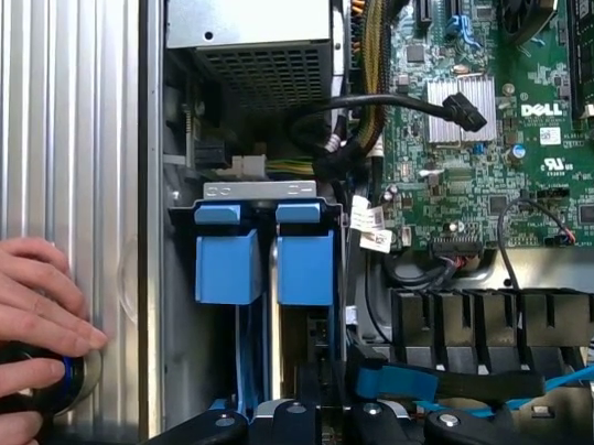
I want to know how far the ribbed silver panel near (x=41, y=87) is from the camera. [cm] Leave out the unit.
35.4
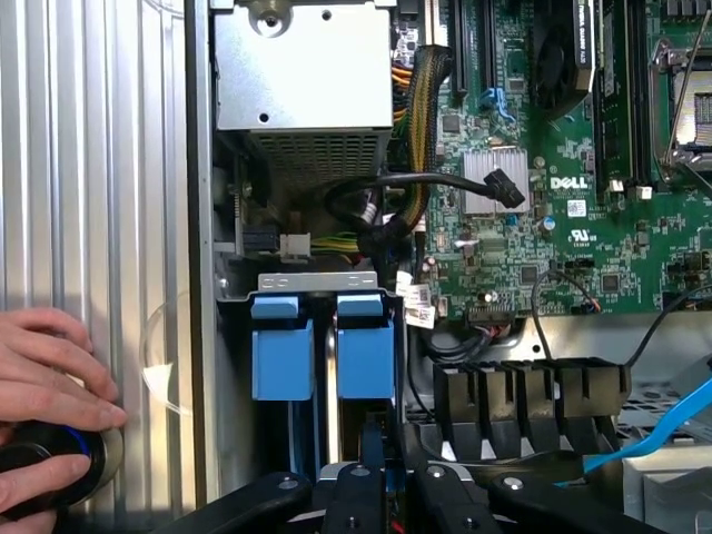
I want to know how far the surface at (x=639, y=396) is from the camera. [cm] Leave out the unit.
32.1
